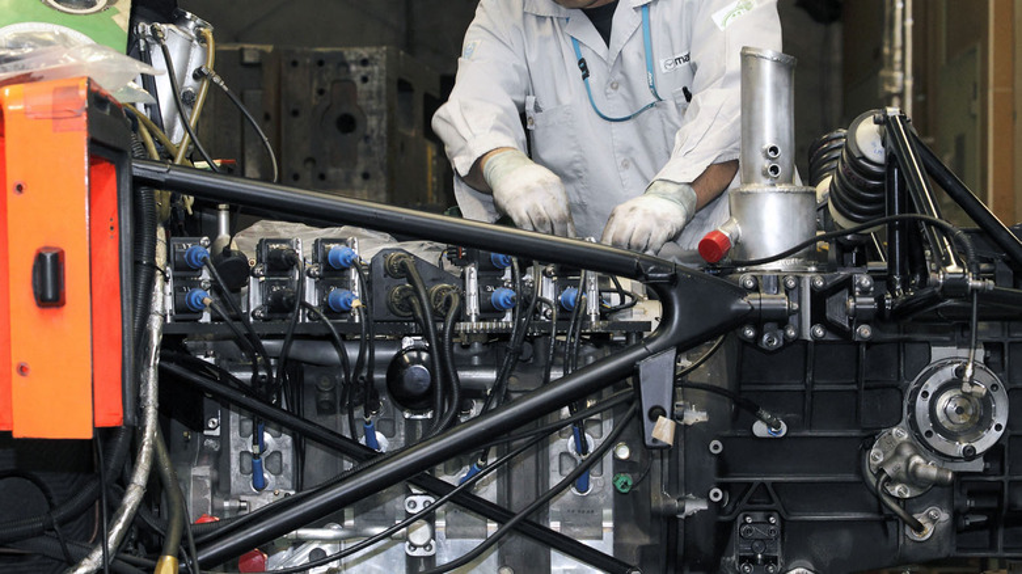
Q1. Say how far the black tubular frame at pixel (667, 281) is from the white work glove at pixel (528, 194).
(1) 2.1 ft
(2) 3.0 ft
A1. 1

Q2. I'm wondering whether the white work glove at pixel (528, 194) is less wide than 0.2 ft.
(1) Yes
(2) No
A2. 2

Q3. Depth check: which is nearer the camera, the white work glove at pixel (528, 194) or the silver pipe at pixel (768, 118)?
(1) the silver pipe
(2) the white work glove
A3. 1

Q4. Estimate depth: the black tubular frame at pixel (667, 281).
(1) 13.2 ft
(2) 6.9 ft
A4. 2

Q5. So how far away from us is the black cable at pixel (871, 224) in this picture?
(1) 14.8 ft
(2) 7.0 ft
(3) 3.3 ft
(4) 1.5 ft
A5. 2

